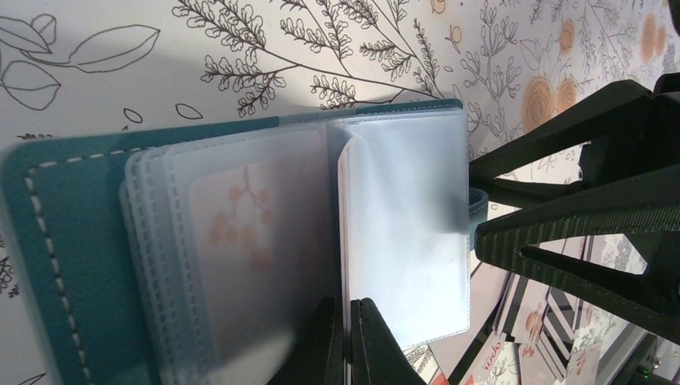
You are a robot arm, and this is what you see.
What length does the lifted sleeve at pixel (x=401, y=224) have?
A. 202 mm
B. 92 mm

B.

